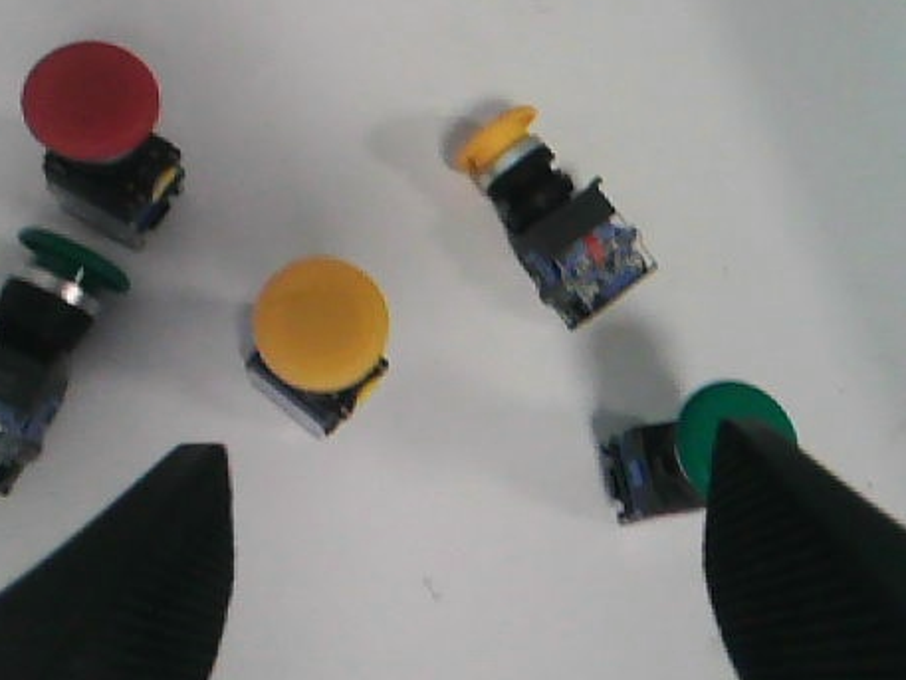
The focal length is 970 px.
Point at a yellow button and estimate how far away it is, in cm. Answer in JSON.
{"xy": [320, 324], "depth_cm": 27.9}
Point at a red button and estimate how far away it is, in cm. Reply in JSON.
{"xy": [90, 98], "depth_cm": 29.2}
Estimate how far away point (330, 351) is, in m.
0.28
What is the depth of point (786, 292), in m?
0.40
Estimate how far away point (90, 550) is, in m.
0.09
